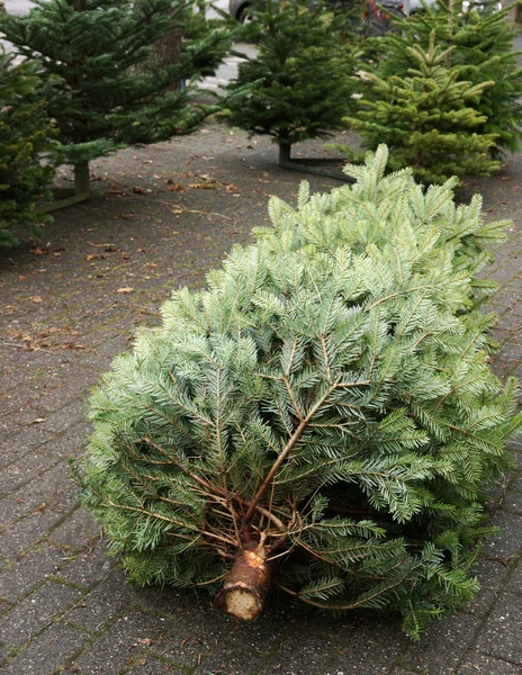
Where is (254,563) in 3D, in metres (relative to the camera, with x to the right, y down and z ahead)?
(-0.02, 0.79, 2.99)

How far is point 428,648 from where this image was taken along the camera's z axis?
10.2ft

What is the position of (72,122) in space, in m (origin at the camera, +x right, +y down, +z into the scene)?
(-1.77, -2.02, 8.03)

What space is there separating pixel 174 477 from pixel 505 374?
9.35 ft

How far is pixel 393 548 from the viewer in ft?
9.98

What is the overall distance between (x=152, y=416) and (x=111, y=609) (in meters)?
0.78

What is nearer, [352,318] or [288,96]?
[352,318]

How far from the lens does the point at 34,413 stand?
15.9 feet

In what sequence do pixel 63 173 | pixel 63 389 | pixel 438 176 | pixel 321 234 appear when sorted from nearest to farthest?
1. pixel 321 234
2. pixel 63 389
3. pixel 438 176
4. pixel 63 173

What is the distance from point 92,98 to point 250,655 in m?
6.28

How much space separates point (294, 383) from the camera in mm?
3102

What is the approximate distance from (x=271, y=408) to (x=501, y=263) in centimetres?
495

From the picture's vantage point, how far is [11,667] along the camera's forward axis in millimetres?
3025

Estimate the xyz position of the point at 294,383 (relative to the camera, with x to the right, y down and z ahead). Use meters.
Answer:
(0.12, 0.17, 3.10)

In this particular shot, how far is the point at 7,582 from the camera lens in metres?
3.47

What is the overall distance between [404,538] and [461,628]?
38cm

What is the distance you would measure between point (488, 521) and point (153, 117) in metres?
5.69

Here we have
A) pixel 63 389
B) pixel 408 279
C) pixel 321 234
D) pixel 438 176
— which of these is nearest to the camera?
pixel 408 279

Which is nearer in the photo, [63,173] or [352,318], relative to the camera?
[352,318]

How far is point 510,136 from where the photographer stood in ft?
30.9

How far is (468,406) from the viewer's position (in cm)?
330

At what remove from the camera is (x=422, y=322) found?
128 inches

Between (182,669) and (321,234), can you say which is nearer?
(182,669)
